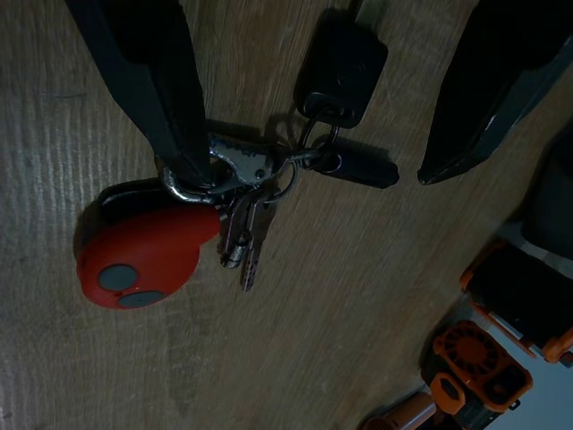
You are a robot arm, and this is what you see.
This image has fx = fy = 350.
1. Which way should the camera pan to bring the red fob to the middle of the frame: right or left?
left
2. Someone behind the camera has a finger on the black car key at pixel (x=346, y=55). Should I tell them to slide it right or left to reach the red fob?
left
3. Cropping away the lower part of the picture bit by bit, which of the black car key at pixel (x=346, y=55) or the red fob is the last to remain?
the black car key
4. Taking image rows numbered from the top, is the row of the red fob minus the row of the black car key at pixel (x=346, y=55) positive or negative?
positive
